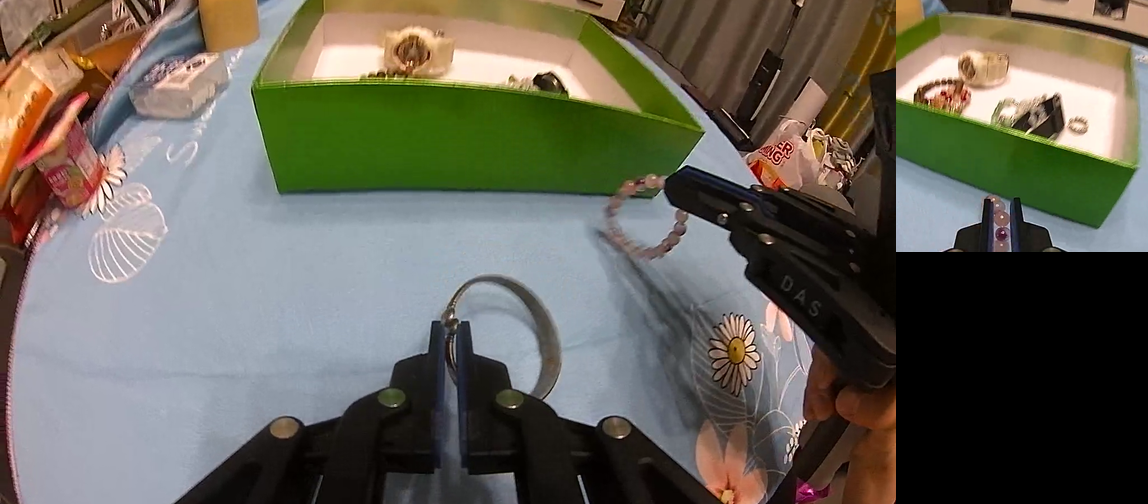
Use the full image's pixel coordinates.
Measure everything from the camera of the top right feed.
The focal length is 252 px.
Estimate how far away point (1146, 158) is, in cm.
23.2
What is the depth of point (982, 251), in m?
0.08
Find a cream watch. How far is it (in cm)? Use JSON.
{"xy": [985, 66], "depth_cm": 29.1}
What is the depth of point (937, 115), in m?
0.16
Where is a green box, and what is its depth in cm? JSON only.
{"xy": [991, 154], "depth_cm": 16.8}
